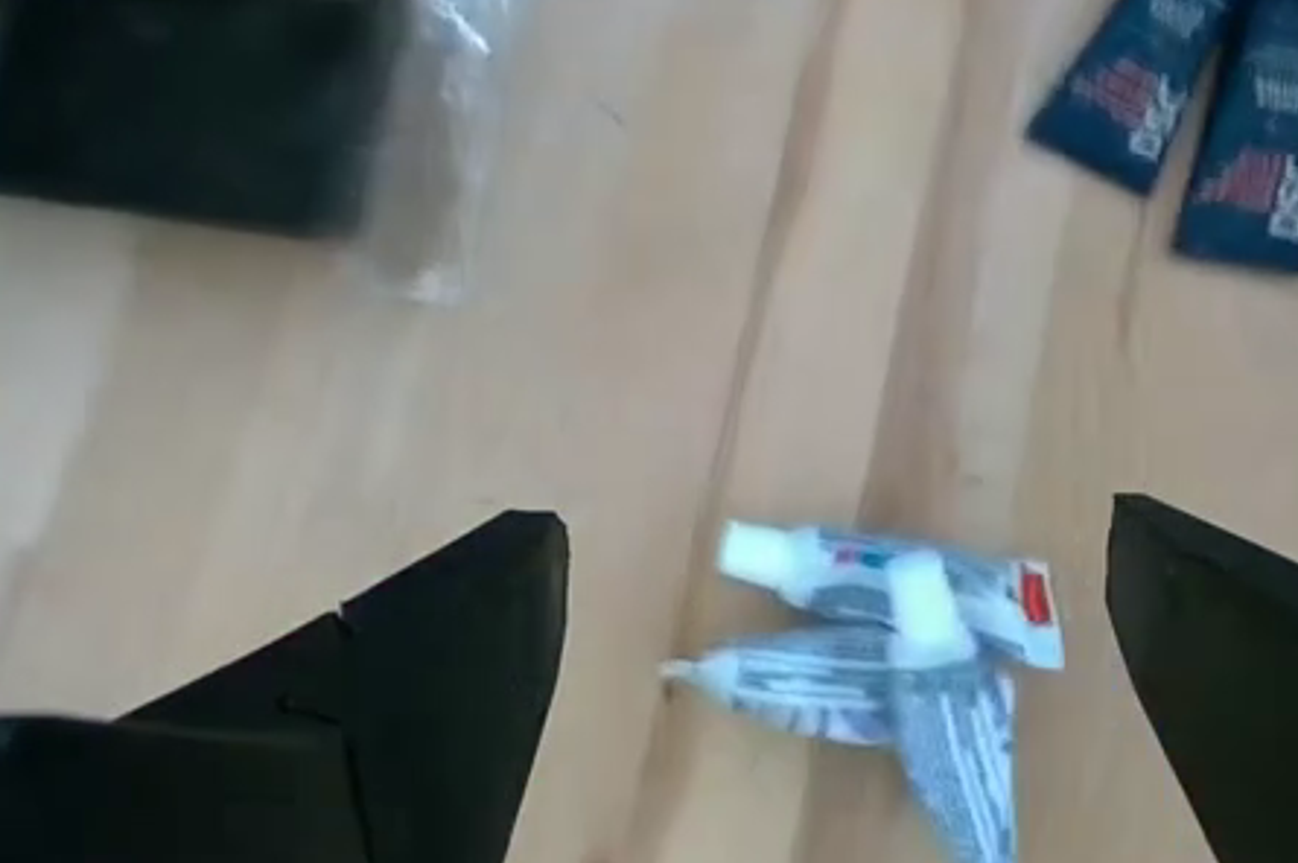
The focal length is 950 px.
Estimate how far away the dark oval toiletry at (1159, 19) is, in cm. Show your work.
True size ≈ 3.4 cm
Endpoints: (1118, 0), (1215, 47)
Size in pixels = √((1215 − 1118)² + (47 − 0)²) = 108 px
Distance from the camera = focal length × true size / size in pixels = 950 × 3.4 / 108 = 29.9 cm
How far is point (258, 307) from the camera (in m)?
0.290
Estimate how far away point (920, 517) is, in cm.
29.0
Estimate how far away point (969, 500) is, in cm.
29.1
